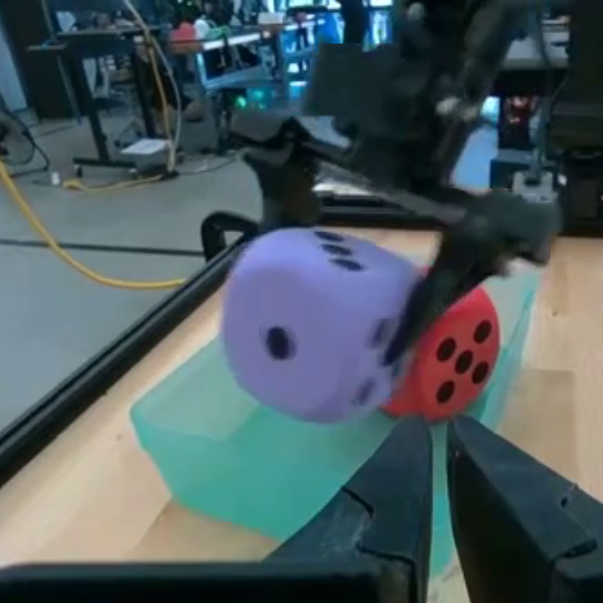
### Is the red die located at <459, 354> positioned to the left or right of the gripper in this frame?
I'd say right.

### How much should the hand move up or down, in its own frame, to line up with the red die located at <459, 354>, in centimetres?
It's 8.1 centimetres down.

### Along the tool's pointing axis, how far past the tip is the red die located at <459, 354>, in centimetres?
24.0 centimetres forward.

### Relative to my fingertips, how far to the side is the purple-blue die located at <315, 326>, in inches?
Roughly 1.6 inches left.

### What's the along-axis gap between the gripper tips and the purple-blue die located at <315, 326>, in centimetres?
Approximately 16.0 centimetres.

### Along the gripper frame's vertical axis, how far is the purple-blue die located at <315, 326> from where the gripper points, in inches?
It's 1.4 inches down.

